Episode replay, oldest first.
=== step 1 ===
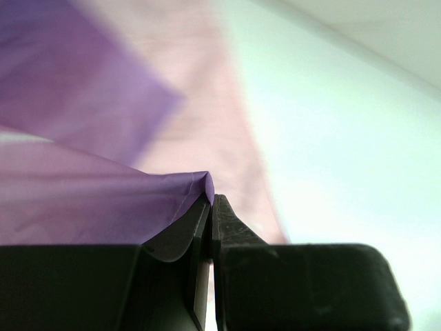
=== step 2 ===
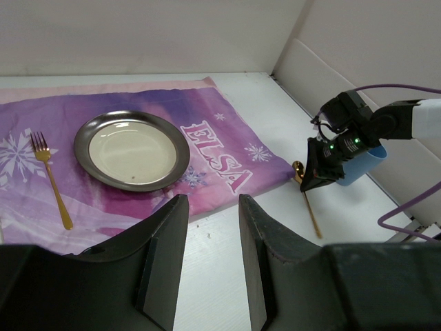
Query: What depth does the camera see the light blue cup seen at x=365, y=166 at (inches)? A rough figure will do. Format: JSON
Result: {"estimate_in": 26}
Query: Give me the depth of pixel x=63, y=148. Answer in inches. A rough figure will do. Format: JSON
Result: {"estimate_in": 20}
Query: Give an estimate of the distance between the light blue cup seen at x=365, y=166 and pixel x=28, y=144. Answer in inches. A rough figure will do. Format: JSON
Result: {"estimate_in": 28}
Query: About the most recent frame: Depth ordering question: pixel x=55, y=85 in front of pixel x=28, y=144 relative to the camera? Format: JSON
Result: {"estimate": false}
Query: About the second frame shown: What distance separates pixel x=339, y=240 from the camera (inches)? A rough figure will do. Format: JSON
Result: {"estimate_in": 23}
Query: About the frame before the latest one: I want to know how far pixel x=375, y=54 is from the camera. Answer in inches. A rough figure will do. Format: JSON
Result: {"estimate_in": 15}
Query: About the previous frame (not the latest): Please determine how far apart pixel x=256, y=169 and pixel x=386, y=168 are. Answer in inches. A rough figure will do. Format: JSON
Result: {"estimate_in": 10}
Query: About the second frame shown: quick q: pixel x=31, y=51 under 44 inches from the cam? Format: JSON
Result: {"estimate": true}
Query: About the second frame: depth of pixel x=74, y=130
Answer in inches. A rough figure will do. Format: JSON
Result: {"estimate_in": 21}
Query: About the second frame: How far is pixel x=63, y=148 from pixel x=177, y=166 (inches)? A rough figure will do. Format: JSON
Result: {"estimate_in": 9}
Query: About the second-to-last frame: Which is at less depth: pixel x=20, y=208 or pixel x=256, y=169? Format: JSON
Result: {"estimate": "pixel x=20, y=208"}
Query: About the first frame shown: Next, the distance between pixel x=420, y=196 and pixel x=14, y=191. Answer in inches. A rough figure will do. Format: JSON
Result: {"estimate_in": 23}
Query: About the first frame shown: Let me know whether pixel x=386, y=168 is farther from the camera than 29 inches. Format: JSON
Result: {"estimate": false}
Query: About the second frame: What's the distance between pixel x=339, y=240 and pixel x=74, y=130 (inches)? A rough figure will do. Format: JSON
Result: {"estimate_in": 24}
